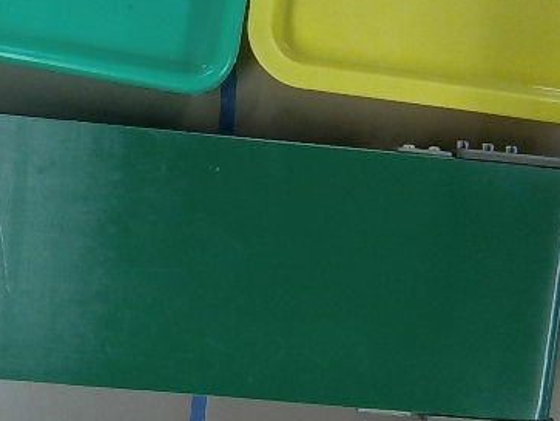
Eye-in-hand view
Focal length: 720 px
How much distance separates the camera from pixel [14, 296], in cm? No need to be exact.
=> about 40cm
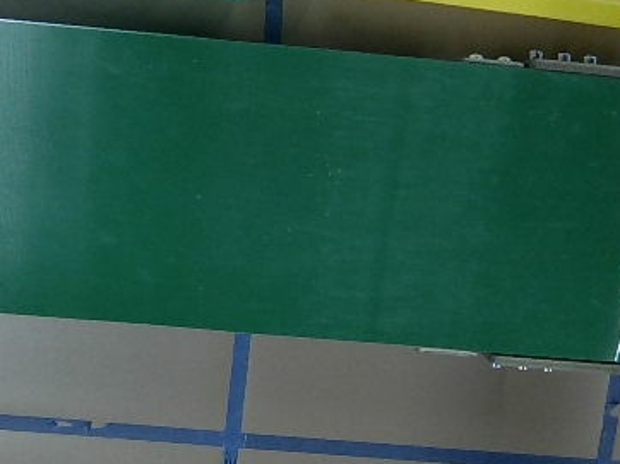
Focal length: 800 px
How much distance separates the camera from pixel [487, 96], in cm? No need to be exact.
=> about 41cm
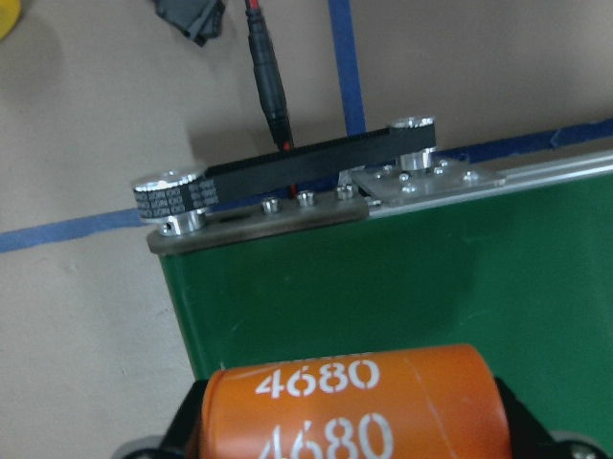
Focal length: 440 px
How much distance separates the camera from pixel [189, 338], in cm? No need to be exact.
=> about 17cm
